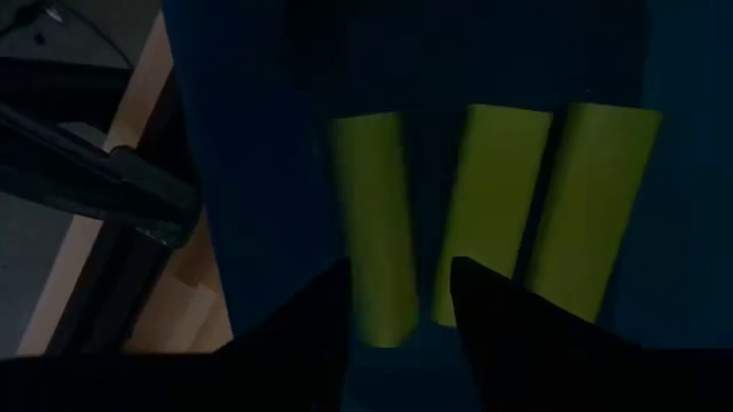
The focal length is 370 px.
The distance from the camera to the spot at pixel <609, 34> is 11.2 centimetres.
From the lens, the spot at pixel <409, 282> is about 12.1 centimetres away.
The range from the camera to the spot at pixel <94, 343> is 14.7 centimetres.
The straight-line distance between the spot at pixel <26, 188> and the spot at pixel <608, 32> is 17.2 centimetres.
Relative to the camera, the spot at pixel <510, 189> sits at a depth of 11.1 centimetres.
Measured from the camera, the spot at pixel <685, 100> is 11.6 centimetres away.
